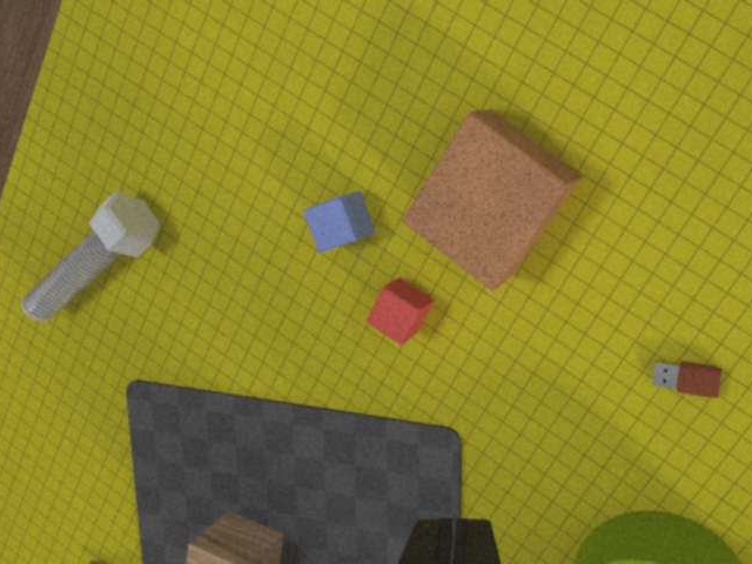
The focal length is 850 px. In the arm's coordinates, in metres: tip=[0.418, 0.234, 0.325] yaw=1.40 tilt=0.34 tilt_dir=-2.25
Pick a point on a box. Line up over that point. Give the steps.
Box: pixel (490, 197)
Where the gripper would land: (642, 259)
Offset right in the picture ≈ -0.066 m
Offset up in the picture ≈ 0.031 m
Picture right, in the arm's axes = (cos(yaw), sin(yaw)) = (cos(1.40), sin(1.40)) = (0.170, 0.985)
Picture up, in the arm's axes = (-sin(yaw), cos(yaw)) = (-0.985, 0.170)
Move = offset right * picture right + offset up * picture up = -0.066 * (0.170, 0.985) + 0.031 * (-0.985, 0.170) = (-0.042, -0.060) m
New position = tip + move = (0.418, 0.234) + (-0.042, -0.060) = (0.376, 0.174) m
Length of the move = sqrt((-0.042)^2 + (-0.060)^2) = 0.073 m
Already lined up (within 0.02 m)? 0.073 >= 0.02, so no
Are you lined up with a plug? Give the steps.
Plug: pixel (687, 377)
Where the gripper would land: (642, 259)
Offset right in the picture ≈ 0.025 m
Offset up in the picture ≈ -0.056 m
Picture right, in the arm's axes = (cos(yaw), sin(yaw)) = (cos(1.40), sin(1.40)) = (0.170, 0.985)
Picture up, in the arm's axes = (-sin(yaw), cos(yaw)) = (-0.985, 0.170)
Move = offset right * picture right + offset up * picture up = 0.025 * (0.170, 0.985) + (-0.056) * (-0.985, 0.170) = (0.059, 0.015) m
New position = tip + move = (0.418, 0.234) + (0.059, 0.015) = (0.477, 0.249) m
Length of the move = sqrt(0.059^2 + 0.015^2) = 0.061 m
Lined up (within 0.02 m)? 0.061 >= 0.02, so no
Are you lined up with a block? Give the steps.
Block: pixel (400, 310)
Where the gripper would land: (642, 259)
Offset right in the picture ≈ -0.118 m
Offset up in the picture ≈ -0.030 m
Picture right, in the arm's axes = (cos(yaw), sin(yaw)) = (cos(1.40), sin(1.40)) = (0.170, 0.985)
Picture up, in the arm's axes = (-sin(yaw), cos(yaw)) = (-0.985, 0.170)
Move = offset right * picture right + offset up * picture up = -0.118 * (0.170, 0.985) + (-0.030) * (-0.985, 0.170) = (0.009, -0.121) m
New position = tip + move = (0.418, 0.234) + (0.009, -0.121) = (0.427, 0.113) m
Length of the move = sqrt(0.009^2 + (-0.121)^2) = 0.121 m
Lined up (within 0.02 m)? 0.121 >= 0.02, so no
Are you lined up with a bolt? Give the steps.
Bolt: pixel (98, 252)
Where the gripper would land: (642, 259)
Offset right in the picture ≈ -0.301 m
Offset up in the picture ≈ -0.011 m
Picture right, in the arm's axes = (cos(yaw), sin(yaw)) = (cos(1.40), sin(1.40)) = (0.170, 0.985)
Picture up, in the arm's axes = (-sin(yaw), cos(yaw)) = (-0.985, 0.170)
Move = offset right * picture right + offset up * picture up = -0.301 * (0.170, 0.985) + (-0.011) * (-0.985, 0.170) = (-0.040, -0.298) m
New position = tip + move = (0.418, 0.234) + (-0.040, -0.298) = (0.378, -0.064) m
Length of the move = sqrt((-0.040)^2 + (-0.298)^2) = 0.301 m
Lined up (within 0.02 m)? 0.301 >= 0.02, so no
